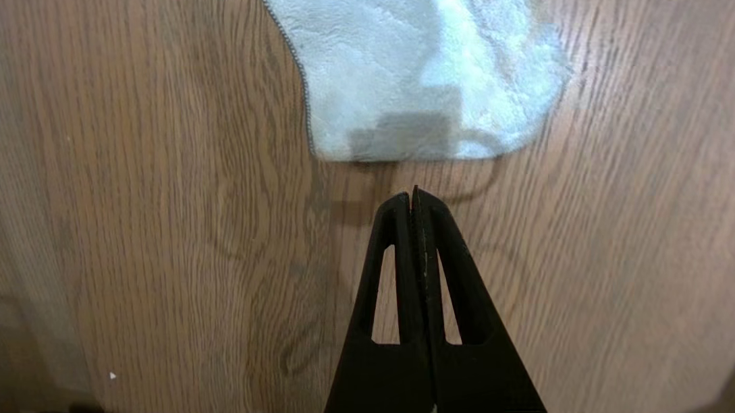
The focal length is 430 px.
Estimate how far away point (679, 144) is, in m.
0.30
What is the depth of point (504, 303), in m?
0.36
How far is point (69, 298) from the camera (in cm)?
41.0
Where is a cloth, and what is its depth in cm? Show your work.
Position in the image: (430, 54)
Endpoints: (300, 70), (568, 70)
Span in the image = 568 - 300 = 268 px
Actual span ~ 17.3 cm
Distance = focal length * actual span / span in the image = 430 * 17.3 / 268 = 27.8 cm
